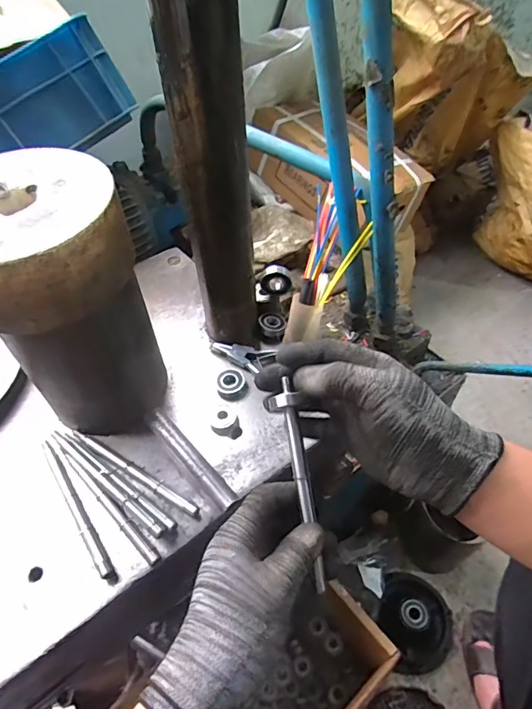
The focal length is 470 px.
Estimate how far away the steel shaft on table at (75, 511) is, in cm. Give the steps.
Edge pixels: (44, 441), (112, 583)
Physical span ~ 15.3 cm
Apparent span = sqrt((112 - 44)**2 + (583 - 441)**2) = 157 px
Distance from the camera = focal length * physical span / apparent span = 470 * 15.3 / 157 = 45.8 cm
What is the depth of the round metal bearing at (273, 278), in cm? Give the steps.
Edge pixels: (258, 281), (291, 281)
Physical span ~ 4.1 cm
Apparent span = 291 - 258 = 33 px
Distance from the camera = focal length * physical span / apparent span = 470 * 4.1 / 33 = 58.4 cm
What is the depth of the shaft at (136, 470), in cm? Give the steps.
Edge pixels: (74, 433), (199, 515)
Physical span ~ 15.2 cm
Apparent span = sqrt((199 - 74)**2 + (515 - 433)**2) = 149 px
Distance from the camera = focal length * physical span / apparent span = 470 * 15.2 / 149 = 47.9 cm
